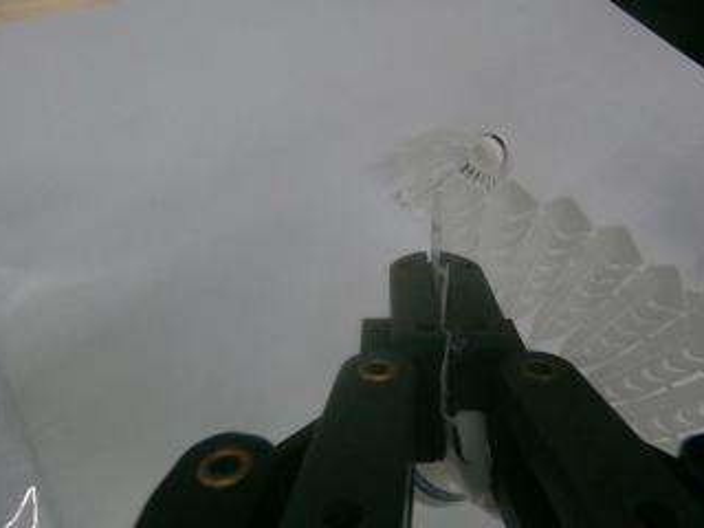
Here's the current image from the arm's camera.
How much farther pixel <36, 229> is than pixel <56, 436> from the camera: 0.046 m.
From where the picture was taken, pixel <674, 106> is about 0.382 m away.
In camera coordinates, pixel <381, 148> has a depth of 0.314 m.
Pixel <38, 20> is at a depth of 0.325 m.
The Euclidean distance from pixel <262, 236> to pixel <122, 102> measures 0.129 m.
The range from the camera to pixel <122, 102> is 0.302 m.
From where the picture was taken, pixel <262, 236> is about 0.268 m away.
